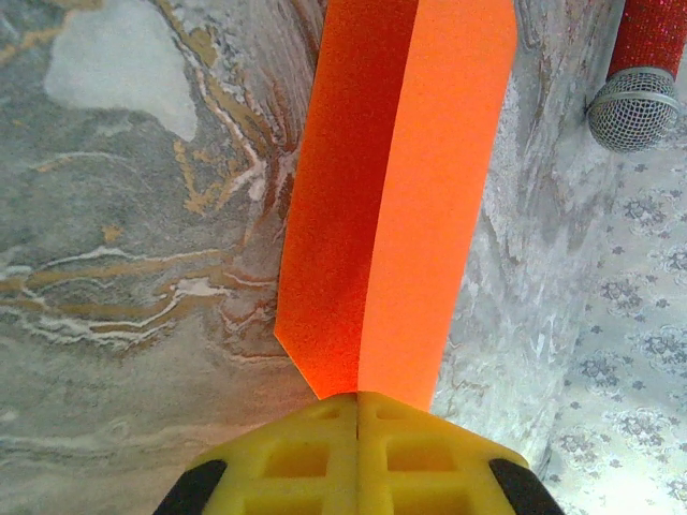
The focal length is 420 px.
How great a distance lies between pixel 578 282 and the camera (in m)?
0.435

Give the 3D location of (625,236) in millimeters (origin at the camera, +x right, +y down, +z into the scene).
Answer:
(382, -30, 577)

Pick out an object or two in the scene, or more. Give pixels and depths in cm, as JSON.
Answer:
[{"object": "orange paper", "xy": [397, 193], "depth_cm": 11.1}]

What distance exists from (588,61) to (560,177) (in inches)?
2.87

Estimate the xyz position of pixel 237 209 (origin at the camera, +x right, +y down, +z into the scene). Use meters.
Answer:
(-0.021, -0.009, 0.080)

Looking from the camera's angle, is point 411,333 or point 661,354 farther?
point 661,354

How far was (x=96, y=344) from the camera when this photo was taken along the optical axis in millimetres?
65

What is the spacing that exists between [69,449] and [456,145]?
0.424 ft

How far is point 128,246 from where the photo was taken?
0.065 m

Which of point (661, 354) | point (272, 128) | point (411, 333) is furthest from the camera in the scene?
point (661, 354)

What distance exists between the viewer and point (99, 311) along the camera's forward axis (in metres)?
0.064

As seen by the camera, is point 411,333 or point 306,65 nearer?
point 306,65

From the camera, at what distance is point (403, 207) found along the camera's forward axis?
11.6 centimetres

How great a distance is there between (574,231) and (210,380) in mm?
351

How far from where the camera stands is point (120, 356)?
0.069m

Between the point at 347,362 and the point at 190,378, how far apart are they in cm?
3.2

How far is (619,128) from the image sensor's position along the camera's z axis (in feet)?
0.861

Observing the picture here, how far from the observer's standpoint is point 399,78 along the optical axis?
8.4cm
